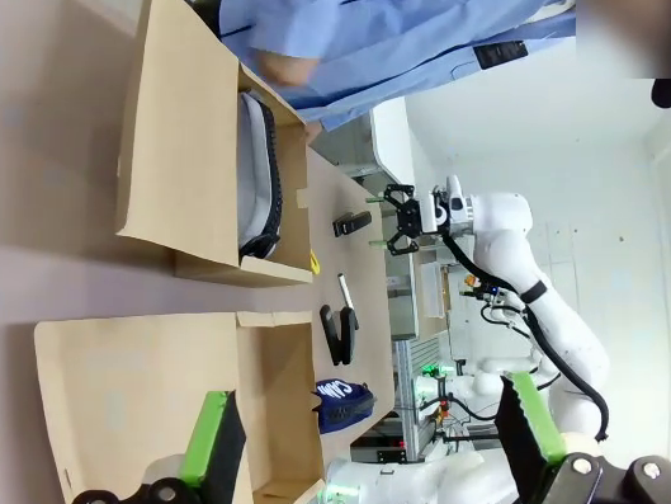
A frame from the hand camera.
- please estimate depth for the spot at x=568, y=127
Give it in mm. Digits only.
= 3163
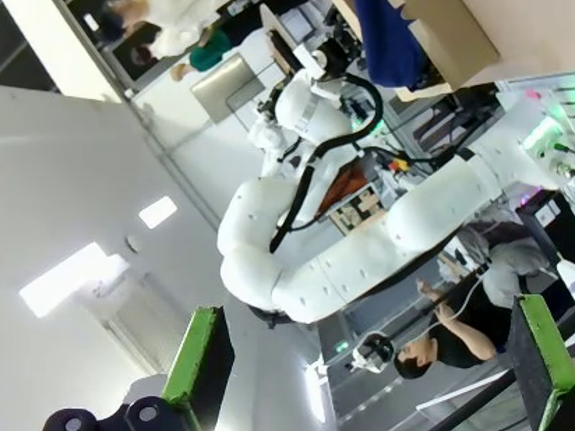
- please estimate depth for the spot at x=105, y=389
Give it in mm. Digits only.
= 2251
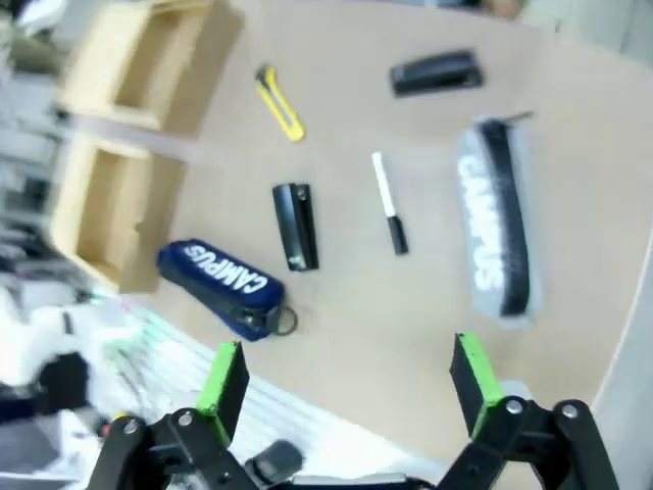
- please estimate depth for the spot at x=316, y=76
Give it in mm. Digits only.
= 512
